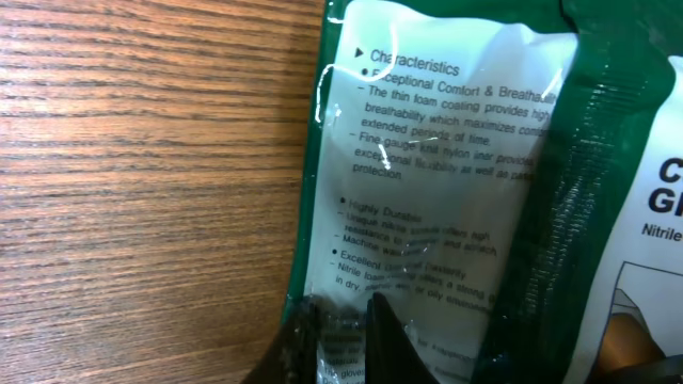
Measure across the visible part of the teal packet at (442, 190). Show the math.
True span ≈ 8.5 cm
Edges: (304, 173), (618, 213)
Span in the image = √((618 − 304)² + (213 − 173)²) = 317 px
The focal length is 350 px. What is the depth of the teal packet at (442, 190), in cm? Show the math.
Depth = focal length × true span / span in the image = 350 × 8.5 / 317 = 9.4 cm
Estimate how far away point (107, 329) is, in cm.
8.4
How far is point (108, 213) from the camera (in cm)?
7.9
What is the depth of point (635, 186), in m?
0.09
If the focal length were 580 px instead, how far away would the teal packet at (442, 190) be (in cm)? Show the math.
Depth = focal length × true span / span in the image = 580 × 8.5 / 317 = 15.6 cm
